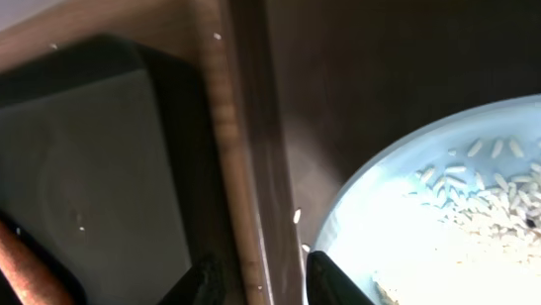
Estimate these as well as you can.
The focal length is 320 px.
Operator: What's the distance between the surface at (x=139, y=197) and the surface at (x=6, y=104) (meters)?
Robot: Somewhere around 0.138m.
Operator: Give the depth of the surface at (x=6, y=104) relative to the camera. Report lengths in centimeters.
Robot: About 22.8cm.
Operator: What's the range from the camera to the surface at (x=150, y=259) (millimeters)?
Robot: I'd say 195mm.
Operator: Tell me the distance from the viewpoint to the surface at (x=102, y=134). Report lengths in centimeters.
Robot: I'd say 19.0cm.
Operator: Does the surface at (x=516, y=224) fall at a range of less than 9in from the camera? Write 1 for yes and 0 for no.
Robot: 1
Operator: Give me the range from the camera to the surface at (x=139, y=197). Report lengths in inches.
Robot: It's roughly 7.4in from the lens.
